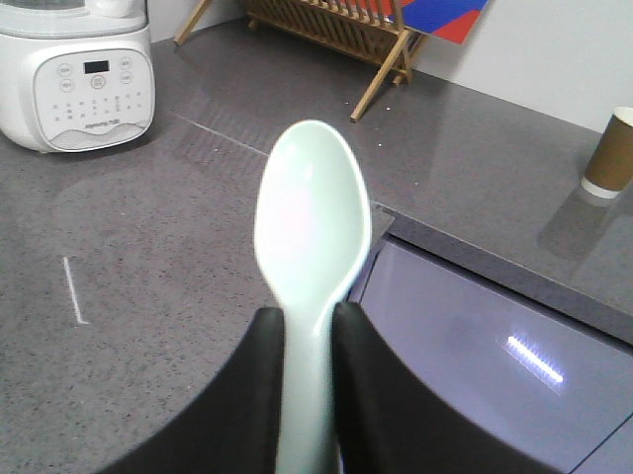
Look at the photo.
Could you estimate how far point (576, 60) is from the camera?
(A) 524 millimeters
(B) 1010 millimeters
B
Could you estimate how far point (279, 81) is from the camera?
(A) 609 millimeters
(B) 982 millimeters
B
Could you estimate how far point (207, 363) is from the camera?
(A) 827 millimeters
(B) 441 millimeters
B
